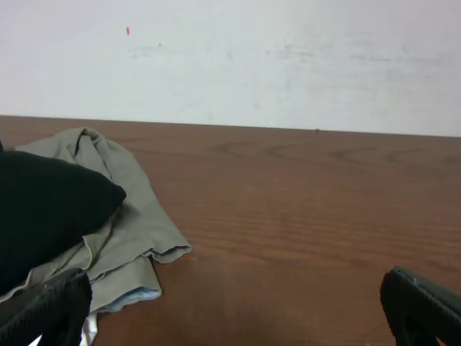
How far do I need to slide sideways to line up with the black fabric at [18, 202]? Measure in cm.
Left 17 cm.
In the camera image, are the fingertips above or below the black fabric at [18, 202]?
Below.
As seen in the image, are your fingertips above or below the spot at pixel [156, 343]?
Above.
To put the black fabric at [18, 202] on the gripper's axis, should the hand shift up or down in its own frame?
Down.
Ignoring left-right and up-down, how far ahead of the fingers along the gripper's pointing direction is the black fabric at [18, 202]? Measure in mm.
Approx. 134 mm.
